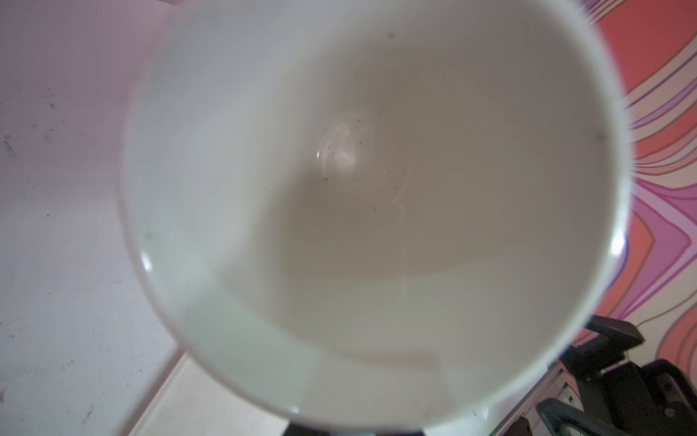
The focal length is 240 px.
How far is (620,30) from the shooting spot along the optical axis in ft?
1.580

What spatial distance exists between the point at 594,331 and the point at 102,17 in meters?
0.601

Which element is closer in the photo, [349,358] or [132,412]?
[349,358]

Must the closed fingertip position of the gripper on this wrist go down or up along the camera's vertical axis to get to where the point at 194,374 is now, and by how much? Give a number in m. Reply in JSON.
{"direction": "down", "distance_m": 0.103}

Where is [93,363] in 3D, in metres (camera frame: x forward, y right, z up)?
(0.219, -0.231, -0.125)

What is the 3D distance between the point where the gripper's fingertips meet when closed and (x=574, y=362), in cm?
26.1

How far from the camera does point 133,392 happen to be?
0.744 feet

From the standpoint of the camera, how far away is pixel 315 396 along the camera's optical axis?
2.55 inches

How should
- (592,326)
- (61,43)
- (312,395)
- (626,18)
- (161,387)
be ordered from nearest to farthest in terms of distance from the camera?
(312,395) → (592,326) → (161,387) → (61,43) → (626,18)

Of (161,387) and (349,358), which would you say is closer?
(349,358)

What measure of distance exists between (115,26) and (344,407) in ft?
1.463

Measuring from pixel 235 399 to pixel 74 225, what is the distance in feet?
0.745

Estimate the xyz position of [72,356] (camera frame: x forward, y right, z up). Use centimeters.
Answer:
(21.4, -24.4, -11.7)

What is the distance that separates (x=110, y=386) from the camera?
22.1cm

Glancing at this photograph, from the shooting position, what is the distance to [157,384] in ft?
0.769

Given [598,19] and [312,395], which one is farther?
[598,19]

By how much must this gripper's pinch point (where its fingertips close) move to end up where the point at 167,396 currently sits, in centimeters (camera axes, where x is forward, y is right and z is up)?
(14.1, -17.6, -11.4)

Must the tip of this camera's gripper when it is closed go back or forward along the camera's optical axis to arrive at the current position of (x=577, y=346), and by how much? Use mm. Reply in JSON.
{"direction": "forward", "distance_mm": 135}

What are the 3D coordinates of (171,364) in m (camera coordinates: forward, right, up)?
(0.243, -0.178, -0.140)

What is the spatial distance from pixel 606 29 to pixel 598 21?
0.025 meters

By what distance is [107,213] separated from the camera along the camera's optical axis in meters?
0.249

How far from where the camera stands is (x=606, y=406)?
19.9cm

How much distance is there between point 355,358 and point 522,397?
0.622 m

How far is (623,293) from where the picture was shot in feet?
1.626

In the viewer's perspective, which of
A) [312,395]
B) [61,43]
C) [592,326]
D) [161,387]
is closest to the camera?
[312,395]

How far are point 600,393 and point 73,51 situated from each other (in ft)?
1.983

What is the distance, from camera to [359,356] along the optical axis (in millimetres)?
79
